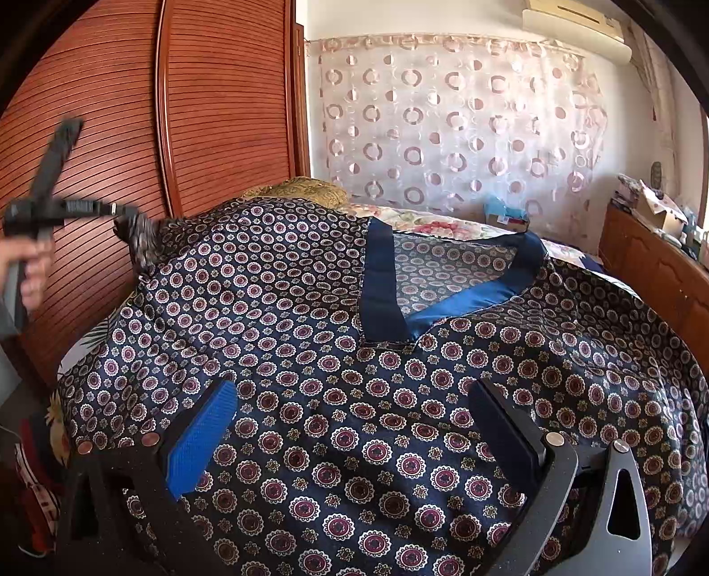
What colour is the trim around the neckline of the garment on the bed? The trim is blue.
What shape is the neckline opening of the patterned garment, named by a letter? V
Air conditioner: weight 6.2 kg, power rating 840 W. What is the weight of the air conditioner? 6.2 kg
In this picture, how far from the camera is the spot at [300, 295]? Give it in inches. 10.1
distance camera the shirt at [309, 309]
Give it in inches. 9.2
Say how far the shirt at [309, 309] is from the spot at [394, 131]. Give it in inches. 78.1
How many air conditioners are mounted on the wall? There is one air conditioner on the wall.
